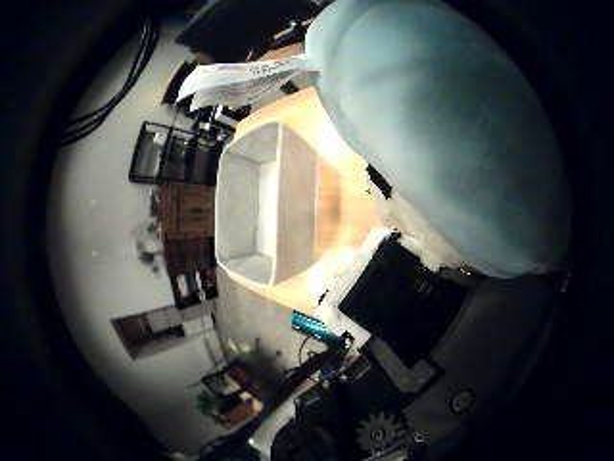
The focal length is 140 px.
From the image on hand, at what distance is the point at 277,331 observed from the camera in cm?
155.7

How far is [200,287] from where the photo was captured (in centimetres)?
202.2

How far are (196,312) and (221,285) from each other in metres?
0.83

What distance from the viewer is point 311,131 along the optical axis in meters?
0.39

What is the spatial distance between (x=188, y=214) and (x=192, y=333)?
2.44m

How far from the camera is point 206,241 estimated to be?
210.8 centimetres

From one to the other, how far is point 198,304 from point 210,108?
11.030ft

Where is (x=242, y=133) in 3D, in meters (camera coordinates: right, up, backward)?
(-0.287, 0.434, -0.568)

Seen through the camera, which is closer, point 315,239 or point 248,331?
point 315,239

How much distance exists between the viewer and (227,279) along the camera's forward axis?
2.08 m

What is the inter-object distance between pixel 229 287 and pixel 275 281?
231.6cm

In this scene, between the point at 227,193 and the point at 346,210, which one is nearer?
the point at 346,210

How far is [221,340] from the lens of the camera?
2591mm

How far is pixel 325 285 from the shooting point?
1.252 ft

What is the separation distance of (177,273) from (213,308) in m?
1.22

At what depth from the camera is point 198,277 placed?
2.01 m

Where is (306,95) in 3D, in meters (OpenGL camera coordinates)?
(0.006, 0.456, -0.388)

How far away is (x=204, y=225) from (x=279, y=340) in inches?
78.25

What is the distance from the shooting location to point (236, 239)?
432mm

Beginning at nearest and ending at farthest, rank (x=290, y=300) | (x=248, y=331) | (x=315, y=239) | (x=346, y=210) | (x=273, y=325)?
(x=346, y=210) < (x=315, y=239) < (x=290, y=300) < (x=273, y=325) < (x=248, y=331)

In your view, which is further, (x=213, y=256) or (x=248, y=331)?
(x=213, y=256)

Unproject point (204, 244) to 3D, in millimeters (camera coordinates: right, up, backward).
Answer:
(-1644, -301, -2075)

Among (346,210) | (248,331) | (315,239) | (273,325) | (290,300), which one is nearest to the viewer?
(346,210)
